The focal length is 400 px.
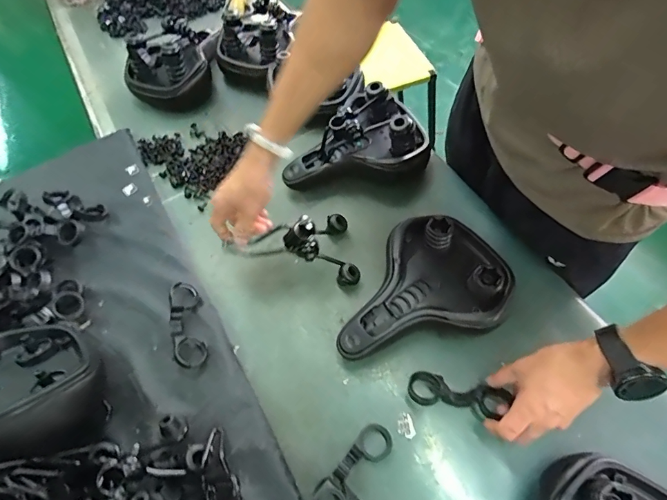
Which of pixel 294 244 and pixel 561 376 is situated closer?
pixel 561 376

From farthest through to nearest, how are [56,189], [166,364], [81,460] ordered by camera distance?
[56,189], [166,364], [81,460]

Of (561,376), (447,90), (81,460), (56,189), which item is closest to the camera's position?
(561,376)

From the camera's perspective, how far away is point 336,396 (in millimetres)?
527

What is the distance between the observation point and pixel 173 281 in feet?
2.020

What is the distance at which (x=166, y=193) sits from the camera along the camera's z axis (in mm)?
709

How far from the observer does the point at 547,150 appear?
45.1 cm

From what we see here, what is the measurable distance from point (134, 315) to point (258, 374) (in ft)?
0.692

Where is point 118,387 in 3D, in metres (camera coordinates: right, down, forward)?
(-0.287, 0.184, 0.528)

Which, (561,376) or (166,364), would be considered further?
(166,364)

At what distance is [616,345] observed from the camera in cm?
38.4

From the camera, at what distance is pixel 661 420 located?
540 millimetres

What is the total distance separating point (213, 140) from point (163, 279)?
0.301 m

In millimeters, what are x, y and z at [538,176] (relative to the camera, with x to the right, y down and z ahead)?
(249, -89, 481)

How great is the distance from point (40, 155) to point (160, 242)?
44.89 inches

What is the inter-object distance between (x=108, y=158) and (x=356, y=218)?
475mm

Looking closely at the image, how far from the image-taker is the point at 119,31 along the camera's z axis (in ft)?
3.295

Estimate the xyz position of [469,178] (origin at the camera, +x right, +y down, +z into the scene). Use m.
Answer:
(0.228, -0.120, 0.664)

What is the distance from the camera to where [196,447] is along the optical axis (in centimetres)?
47.0

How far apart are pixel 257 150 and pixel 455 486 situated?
469 millimetres

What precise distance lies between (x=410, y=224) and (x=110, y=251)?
1.546ft

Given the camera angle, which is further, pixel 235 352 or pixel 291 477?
pixel 235 352

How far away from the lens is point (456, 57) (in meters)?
2.088
